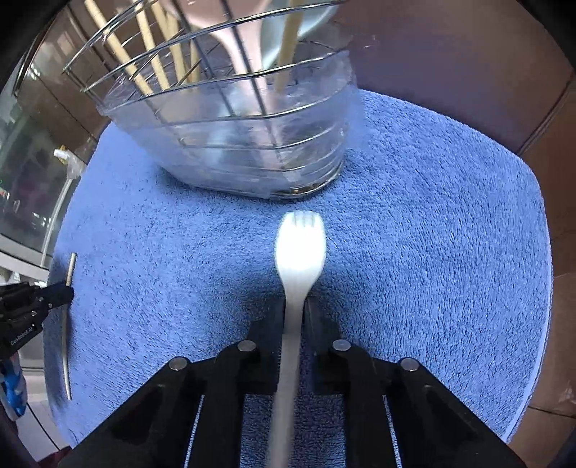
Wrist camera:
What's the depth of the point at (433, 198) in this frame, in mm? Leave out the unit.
131
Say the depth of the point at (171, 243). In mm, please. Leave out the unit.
144
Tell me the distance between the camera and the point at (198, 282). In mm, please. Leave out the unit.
134
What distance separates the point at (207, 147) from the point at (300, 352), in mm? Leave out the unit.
119
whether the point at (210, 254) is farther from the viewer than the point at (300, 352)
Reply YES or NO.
YES
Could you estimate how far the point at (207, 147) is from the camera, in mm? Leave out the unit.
98
